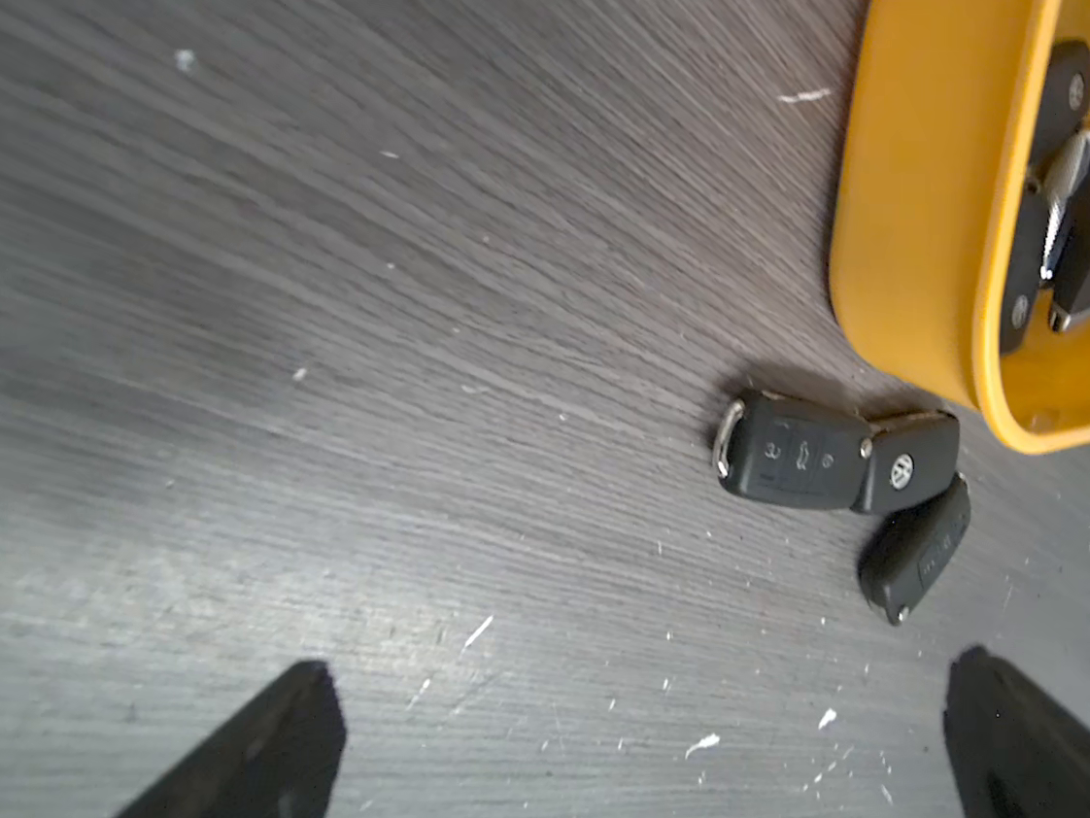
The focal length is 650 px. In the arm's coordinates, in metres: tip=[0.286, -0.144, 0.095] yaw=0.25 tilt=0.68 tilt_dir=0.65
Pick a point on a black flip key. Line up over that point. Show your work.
Black flip key: pixel (914, 442)
Spot straight below the gripper: (435, 490)
Gap right in the picture ≈ 0.175 m
Gap up in the picture ≈ -0.022 m, after correcting for the viewing angle (in raw pixels, the point is above the landing spot)
Picture right, in the arm's axes = (cos(yaw), sin(yaw)) = (cos(0.25), sin(0.25)) = (0.969, 0.247)
Picture up, in the arm's axes = (-sin(yaw), cos(yaw)) = (-0.247, 0.969)
Move = gap right × picture right + gap up × picture up = 0.175 × (0.969, 0.247) + (-0.022) × (-0.247, 0.969) = (0.175, 0.022) m
Target = tip + move = (0.286, -0.144) + (0.175, 0.022) = (0.461, -0.122) m
Length of the move = √(0.175² + 0.022²) = 0.176 m
Lined up before moving (within 0.02 m)? 0.176 ≥ 0.02, so no
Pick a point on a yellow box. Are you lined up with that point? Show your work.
Yellow box: pixel (953, 57)
Spot straight below the gripper: (435, 490)
Gap right in the picture ≈ 0.134 m
Gap up in the picture ≈ 0.099 m
Picture right, in the arm's axes = (cos(yaw), sin(yaw)) = (cos(0.25), sin(0.25)) = (0.969, 0.247)
Picture up, in the arm's axes = (-sin(yaw), cos(yaw)) = (-0.247, 0.969)
Move = gap right × picture right + gap up × picture up = 0.134 × (0.969, 0.247) + 0.099 × (-0.247, 0.969) = (0.105, 0.129) m
Target = tip + move = (0.286, -0.144) + (0.105, 0.129) = (0.391, -0.015) m
Length of the move = √(0.105² + 0.129²) = 0.166 m
Lined up (within 0.02 m)? 0.166 ≥ 0.02, so no
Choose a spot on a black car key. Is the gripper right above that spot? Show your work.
Black car key: pixel (791, 446)
Spot straight below the gripper: (435, 490)
Gap right in the picture ≈ 0.109 m
Gap up in the picture ≈ -0.009 m, after correcting for the viewing angle (in raw pixels, the point is above the landing spot)
Picture right, in the arm's axes = (cos(yaw), sin(yaw)) = (cos(0.25), sin(0.25)) = (0.969, 0.247)
Picture up, in the arm's axes = (-sin(yaw), cos(yaw)) = (-0.247, 0.969)
Move = gap right × picture right + gap up × picture up = 0.109 × (0.969, 0.247) + (-0.009) × (-0.247, 0.969) = (0.108, 0.018) m
Target = tip + move = (0.286, -0.144) + (0.108, 0.018) = (0.394, -0.126) m
Length of the move = √(0.108² + 0.018²) = 0.109 m
Lined up (within 0.02 m)? 0.109 ≥ 0.02, so no
